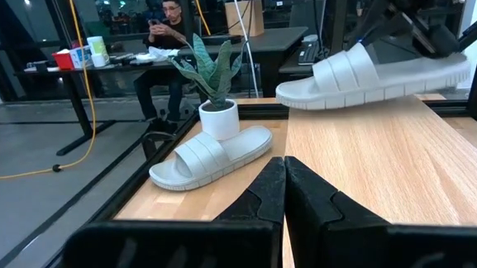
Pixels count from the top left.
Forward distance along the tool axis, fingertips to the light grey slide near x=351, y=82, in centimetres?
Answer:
Approx. 25.9 centimetres.
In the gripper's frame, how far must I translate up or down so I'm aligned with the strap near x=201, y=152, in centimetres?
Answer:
Move the gripper 17.0 centimetres down.
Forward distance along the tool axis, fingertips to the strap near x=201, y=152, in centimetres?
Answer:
Approx. 35.5 centimetres.
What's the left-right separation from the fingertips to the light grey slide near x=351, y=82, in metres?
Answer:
Best guess: 0.112 metres to the right.
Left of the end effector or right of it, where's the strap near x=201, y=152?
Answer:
The answer is left.
